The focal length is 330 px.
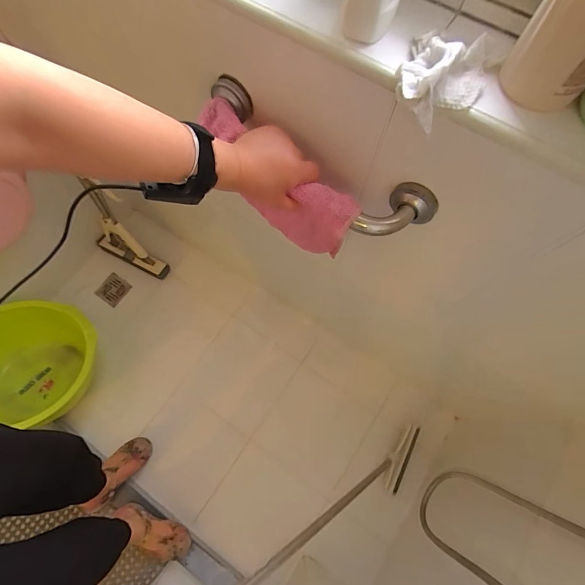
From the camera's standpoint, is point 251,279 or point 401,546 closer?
point 401,546

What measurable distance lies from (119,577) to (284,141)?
1.296 meters

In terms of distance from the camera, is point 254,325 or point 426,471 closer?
point 426,471

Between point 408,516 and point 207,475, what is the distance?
651 millimetres

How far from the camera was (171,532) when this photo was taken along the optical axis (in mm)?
946

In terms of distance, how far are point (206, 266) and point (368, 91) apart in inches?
43.46

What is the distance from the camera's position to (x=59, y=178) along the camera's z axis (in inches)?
43.07

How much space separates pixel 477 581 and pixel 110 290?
139.3 centimetres

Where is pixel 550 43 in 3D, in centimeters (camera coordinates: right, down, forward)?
(20.5, -19.8, 27.6)

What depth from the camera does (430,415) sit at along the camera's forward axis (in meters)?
1.052

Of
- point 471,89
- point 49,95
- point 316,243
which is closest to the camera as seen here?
point 49,95

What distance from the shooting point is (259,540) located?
0.990 m

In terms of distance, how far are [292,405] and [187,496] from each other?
450mm

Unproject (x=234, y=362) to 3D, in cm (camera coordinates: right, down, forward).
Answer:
(-22.7, 27.6, 130.2)

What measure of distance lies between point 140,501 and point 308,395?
0.637 metres

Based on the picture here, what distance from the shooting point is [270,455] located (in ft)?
3.765

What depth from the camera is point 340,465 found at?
3.611 feet

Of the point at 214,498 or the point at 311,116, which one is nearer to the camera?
the point at 311,116

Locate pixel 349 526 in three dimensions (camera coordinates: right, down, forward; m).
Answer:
(0.181, 0.747, 1.046)

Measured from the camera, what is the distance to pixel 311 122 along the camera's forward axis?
0.446 metres

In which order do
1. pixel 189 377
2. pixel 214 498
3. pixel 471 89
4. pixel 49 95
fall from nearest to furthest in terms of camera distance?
pixel 49 95 → pixel 471 89 → pixel 214 498 → pixel 189 377

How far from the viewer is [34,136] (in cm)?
23.2

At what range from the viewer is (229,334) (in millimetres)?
1334
